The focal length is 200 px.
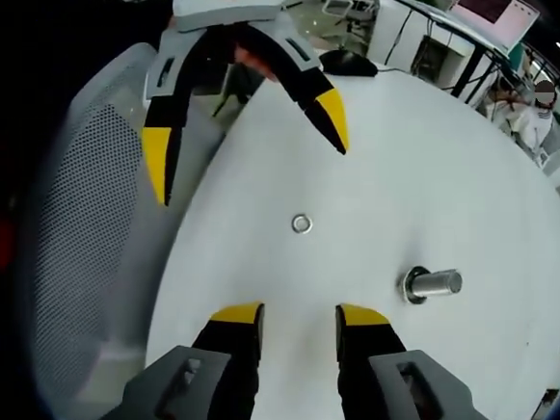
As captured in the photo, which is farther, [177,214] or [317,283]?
[177,214]

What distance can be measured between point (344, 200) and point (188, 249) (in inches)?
6.22

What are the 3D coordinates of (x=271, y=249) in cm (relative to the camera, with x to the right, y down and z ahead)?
(-0.8, 3.5, 17.7)

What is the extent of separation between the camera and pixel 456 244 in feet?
0.538

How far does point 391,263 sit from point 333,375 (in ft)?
0.383

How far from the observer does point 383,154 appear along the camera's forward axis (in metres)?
0.209

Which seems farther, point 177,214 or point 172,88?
point 177,214

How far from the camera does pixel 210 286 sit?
16.7cm

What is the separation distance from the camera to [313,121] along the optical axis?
5.57 inches

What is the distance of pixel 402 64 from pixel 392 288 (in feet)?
5.431

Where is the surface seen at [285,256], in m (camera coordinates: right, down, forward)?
(0.005, 0.040, 0.174)

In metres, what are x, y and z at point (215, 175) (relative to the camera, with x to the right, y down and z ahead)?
(-0.069, -0.037, 0.209)

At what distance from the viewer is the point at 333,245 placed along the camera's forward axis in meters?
0.175

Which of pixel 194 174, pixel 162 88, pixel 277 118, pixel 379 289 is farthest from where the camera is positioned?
pixel 277 118

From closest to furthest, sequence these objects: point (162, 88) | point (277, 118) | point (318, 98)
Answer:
point (162, 88), point (318, 98), point (277, 118)

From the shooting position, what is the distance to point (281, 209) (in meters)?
0.191

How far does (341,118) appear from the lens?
0.433 feet

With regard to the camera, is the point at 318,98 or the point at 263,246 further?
the point at 263,246

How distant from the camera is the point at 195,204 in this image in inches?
7.79

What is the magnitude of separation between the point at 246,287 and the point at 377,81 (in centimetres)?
36.1

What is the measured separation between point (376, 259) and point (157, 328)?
0.224 metres

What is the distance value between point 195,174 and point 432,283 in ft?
0.809

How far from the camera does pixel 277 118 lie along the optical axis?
0.775 ft
